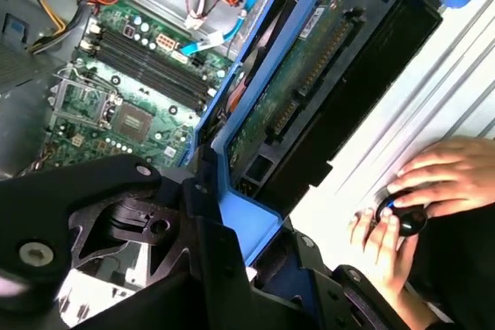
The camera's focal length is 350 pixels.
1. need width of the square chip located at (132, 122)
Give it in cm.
I'd estimate 4.2 cm.
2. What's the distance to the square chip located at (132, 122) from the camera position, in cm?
43.2 cm.
